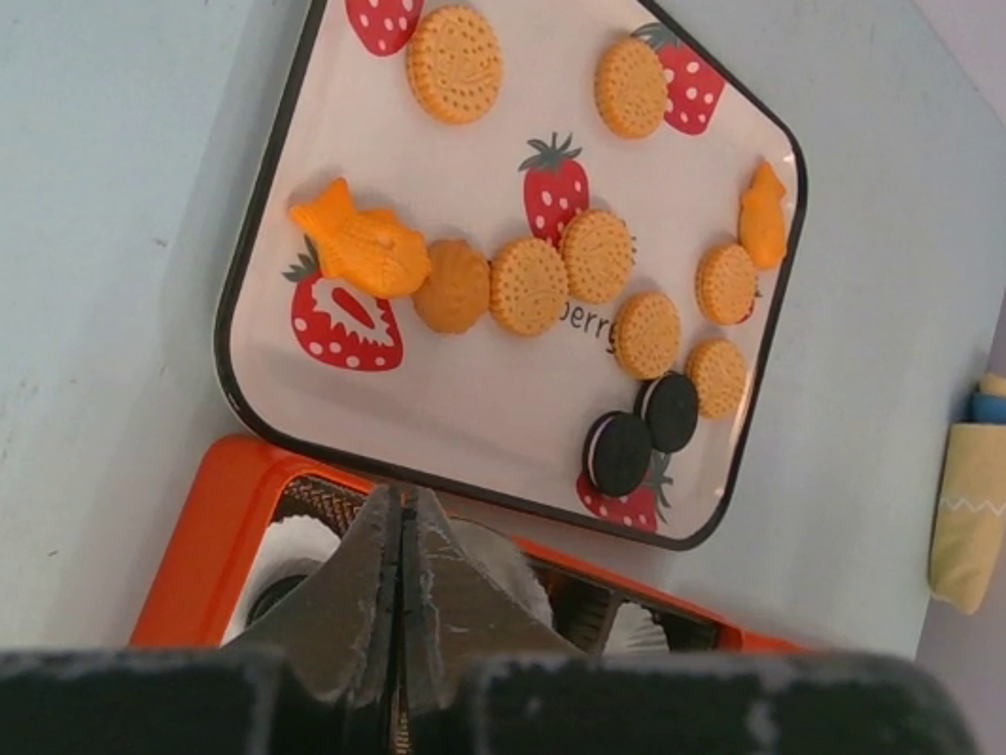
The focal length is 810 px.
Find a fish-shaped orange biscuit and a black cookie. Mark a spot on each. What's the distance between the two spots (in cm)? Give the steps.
Fish-shaped orange biscuit: pixel (369, 250), depth ≈ 32.5 cm
Black cookie: pixel (621, 436), depth ≈ 44.0 cm
Offset in the image plane ≈ 15.2 cm
Depth offset = 44.0 - 32.5 = 11.5 cm
Total distance = √(offset in the image plane² + depth offset²) = √(15.2² + 11.5²) = 19.1 cm
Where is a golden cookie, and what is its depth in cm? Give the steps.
Location: (454, 52)
Opposite edges: (453, 6), (453, 123)
Apparent size = 123 - 6 = 117 px
Real size ≈ 4.8 cm
Depth = focal length · real size / apparent size = 810 · 4.8 / 117 = 33.2 cm
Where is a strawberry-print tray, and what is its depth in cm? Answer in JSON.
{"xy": [458, 413], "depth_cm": 38.5}
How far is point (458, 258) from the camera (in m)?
0.358
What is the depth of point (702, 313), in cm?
48.4
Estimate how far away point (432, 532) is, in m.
0.116
